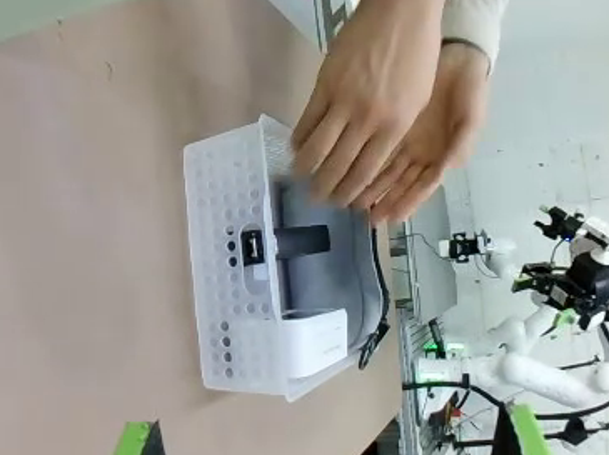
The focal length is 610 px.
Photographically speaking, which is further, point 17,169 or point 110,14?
point 110,14

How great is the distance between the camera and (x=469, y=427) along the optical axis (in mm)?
2514

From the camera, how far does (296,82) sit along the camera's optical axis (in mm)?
744

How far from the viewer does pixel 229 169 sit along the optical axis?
0.450m

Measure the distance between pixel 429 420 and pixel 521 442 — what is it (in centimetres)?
202.2

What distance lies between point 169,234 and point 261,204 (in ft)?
0.238

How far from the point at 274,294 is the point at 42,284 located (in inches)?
6.60

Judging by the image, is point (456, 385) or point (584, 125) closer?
point (456, 385)

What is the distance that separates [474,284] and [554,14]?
60.49 inches

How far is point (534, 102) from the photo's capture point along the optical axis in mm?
3298

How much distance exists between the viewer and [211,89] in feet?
1.748

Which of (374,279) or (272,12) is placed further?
(272,12)

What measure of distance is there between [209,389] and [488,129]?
324.0 cm

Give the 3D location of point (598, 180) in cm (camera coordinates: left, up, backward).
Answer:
(-166.3, 27.1, -315.0)

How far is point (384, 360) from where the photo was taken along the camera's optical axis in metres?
1.005

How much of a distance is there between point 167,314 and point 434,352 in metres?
1.935

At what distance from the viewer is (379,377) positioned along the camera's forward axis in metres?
0.960

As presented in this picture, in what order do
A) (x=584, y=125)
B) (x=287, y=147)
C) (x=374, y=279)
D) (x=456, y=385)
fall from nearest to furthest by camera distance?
(x=287, y=147), (x=374, y=279), (x=456, y=385), (x=584, y=125)

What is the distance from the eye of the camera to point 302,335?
1.547 feet

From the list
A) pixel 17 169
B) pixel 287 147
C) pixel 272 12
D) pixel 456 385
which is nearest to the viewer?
pixel 17 169

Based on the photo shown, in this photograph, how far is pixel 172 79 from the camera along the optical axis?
471 mm

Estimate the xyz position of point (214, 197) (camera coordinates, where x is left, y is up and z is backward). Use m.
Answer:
(0.068, 0.023, -0.457)

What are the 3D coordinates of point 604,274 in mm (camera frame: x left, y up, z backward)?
(-474, -71, -874)
